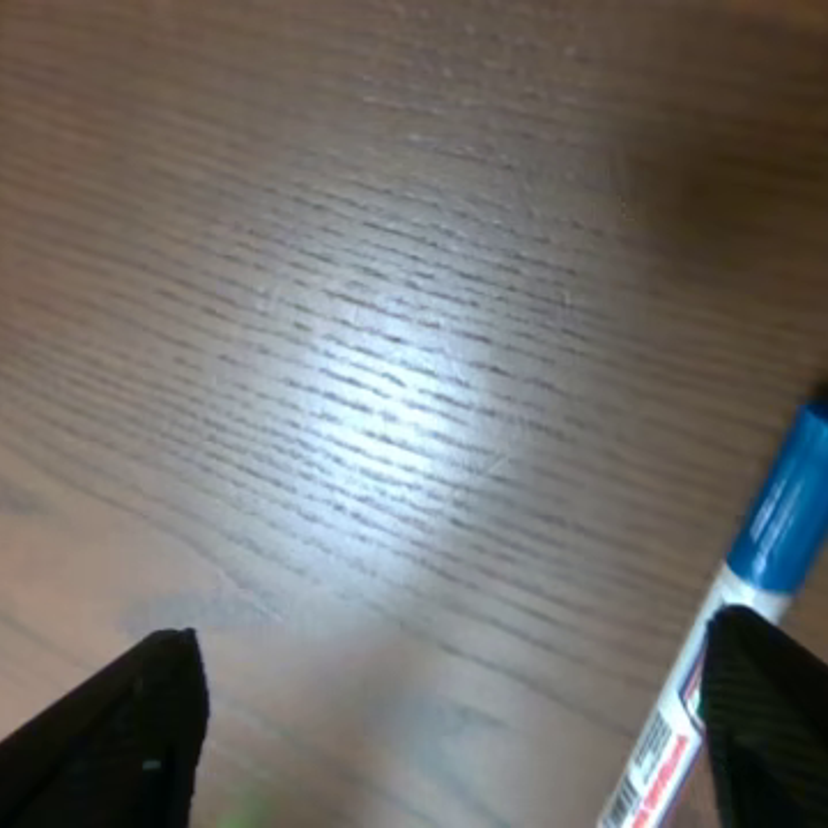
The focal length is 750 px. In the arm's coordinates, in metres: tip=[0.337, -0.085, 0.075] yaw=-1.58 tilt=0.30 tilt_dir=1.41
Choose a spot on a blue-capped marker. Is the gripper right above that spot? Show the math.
Blue-capped marker: at (822, 458)
Going straight down, the gripper lands at: (542, 430)
Gap right in the image: about 0.055 m
Gap up in the image: about 0.008 m (measured parallel to the ground, though from here the point appears below the landing spot)
Image right, in the arm's axes = (cos(yaw), sin(yaw)) = (cos(-1.58), sin(-1.58)) = (-0.009, -1.000)
Image up, in the arm's axes = (-sin(yaw), cos(yaw)) = (1.000, -0.009)
Move = gap right * image right + gap up * image up = 0.055 * (-0.009, -1.000) + 0.008 * (1.000, -0.009) = (0.008, -0.055) m
New position = tip + move = (0.337, -0.085) + (0.008, -0.055) = (0.345, -0.140) m
Distance to move = sqrt(0.008^2 + (-0.055)^2) = 0.056 m
Lined up (within 0.02 m)? 0.056 >= 0.02, so no
